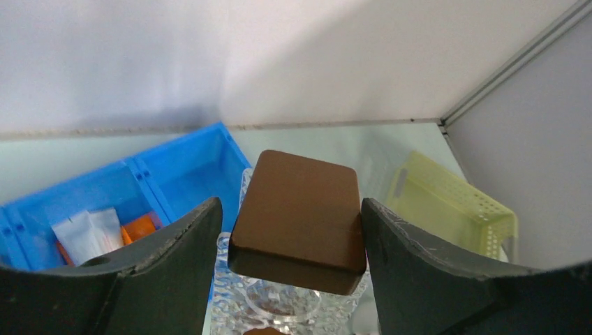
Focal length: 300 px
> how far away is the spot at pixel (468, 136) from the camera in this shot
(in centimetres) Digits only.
88.1
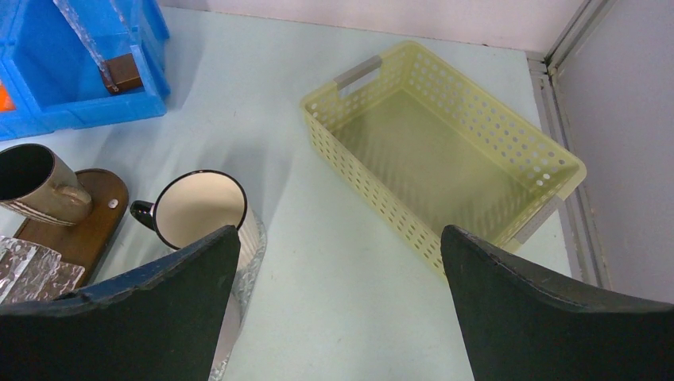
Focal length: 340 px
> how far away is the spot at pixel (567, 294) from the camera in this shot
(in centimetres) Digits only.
7.3
